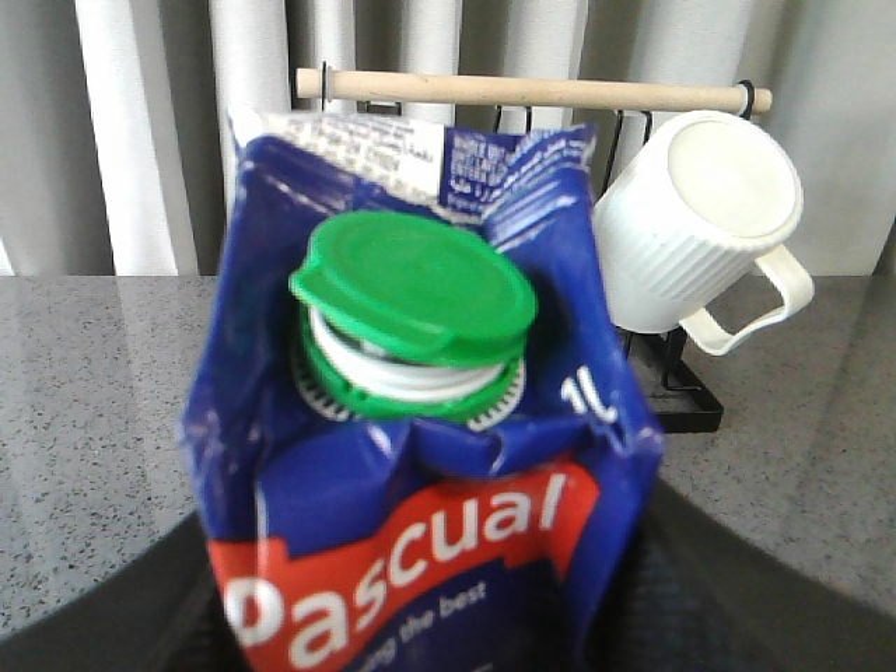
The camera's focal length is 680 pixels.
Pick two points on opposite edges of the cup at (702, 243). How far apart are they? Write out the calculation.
Real size ≈ 12.3 cm
Opposite edges: (684, 114), (718, 354)
Size in the image = √((718 − 684)² + (354 − 114)²) = 242 px
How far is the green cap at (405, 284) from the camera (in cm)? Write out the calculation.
Real size ≈ 2.7 cm
Opposite edges: (307, 252), (529, 326)
Size in the image = √((529 − 307)² + (326 − 252)²) = 234 px
Depth = focal length × real size / size in the image = 680 × 2.7 / 234 = 7.8 cm
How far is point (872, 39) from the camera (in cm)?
50.5
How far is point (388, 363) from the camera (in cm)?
7.4
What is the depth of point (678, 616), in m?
0.08
